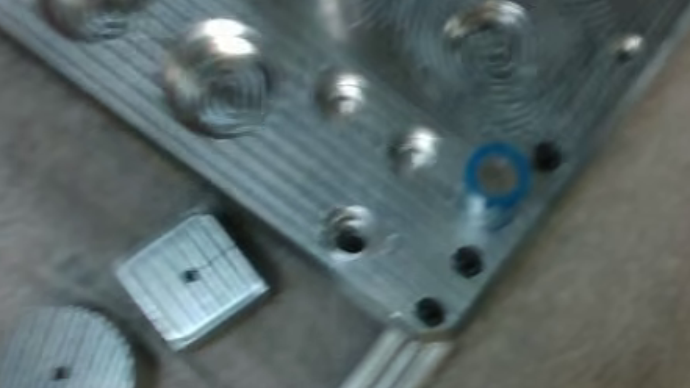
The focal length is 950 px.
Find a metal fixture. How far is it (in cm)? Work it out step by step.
Pixel: (191, 280)
Edge pixels: (144, 313), (236, 247)
Size in pixels = √((236 - 144)² + (313 - 247)²) = 113 px
Physical size ≈ 4.0 cm
Depth = focal length × physical size / size in pixels = 950 × 4.0 / 113 = 33.6 cm
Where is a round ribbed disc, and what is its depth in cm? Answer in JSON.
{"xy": [66, 363], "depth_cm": 34.3}
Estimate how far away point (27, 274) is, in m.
0.372
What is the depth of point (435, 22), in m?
0.325
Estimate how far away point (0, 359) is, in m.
0.343
